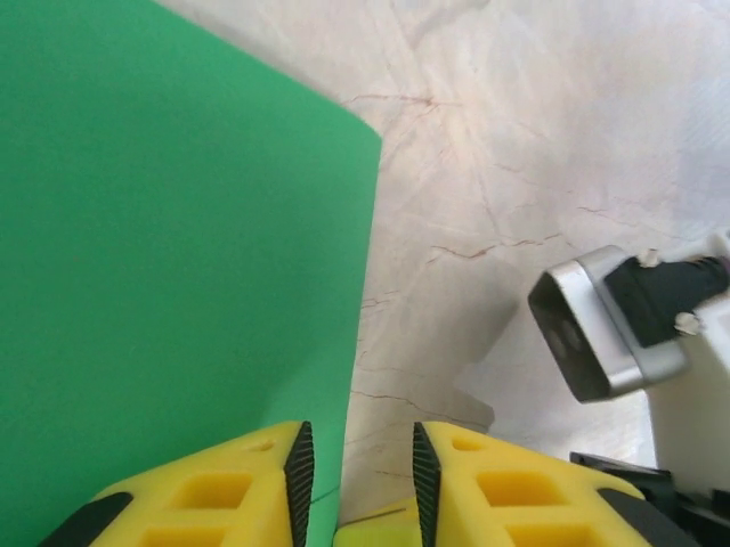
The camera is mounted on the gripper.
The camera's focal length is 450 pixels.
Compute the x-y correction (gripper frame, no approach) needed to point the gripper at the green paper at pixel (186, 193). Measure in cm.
Move the gripper 3.3cm left and 4.9cm up.

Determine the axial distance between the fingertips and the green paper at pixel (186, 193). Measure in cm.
About 1.5cm, forward only.

